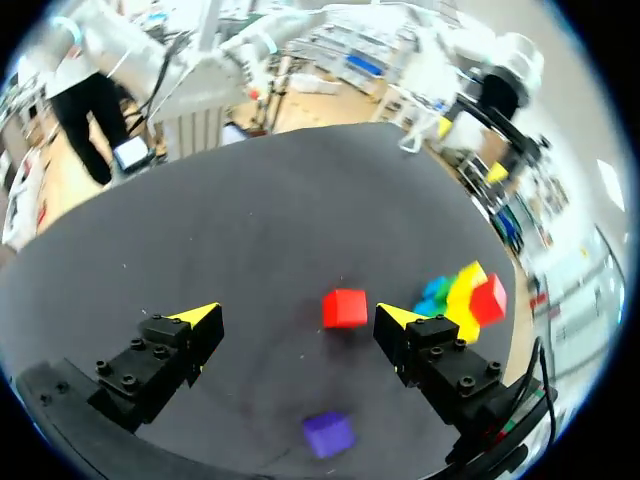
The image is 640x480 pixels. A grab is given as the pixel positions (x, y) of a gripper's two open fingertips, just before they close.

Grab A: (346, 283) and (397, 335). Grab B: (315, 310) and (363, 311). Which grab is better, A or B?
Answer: B

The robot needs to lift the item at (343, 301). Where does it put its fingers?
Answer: [[312, 279], [368, 341]]

